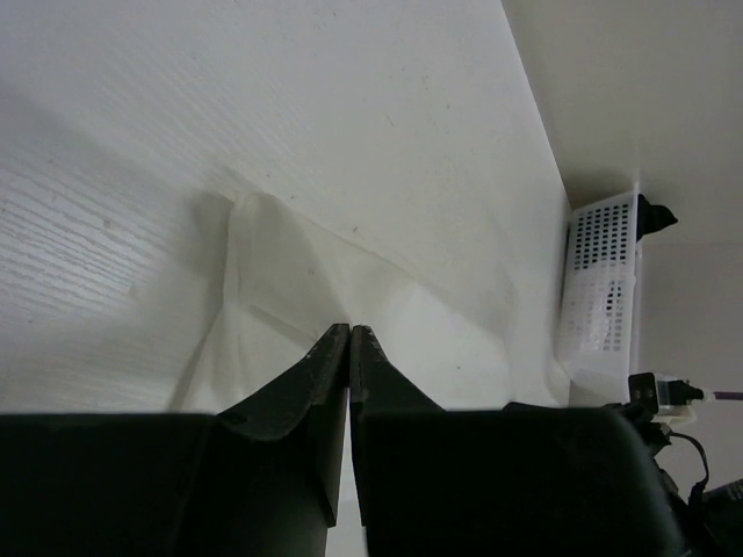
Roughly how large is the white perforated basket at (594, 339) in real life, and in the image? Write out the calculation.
Actual span ≈ 32.1 cm
Opposite edges: (592, 391), (602, 201)
Span in the image = √((602 - 592)² + (391 - 201)²) = 190 px
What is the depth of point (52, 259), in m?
0.142
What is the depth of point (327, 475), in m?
0.095
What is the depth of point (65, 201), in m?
0.145
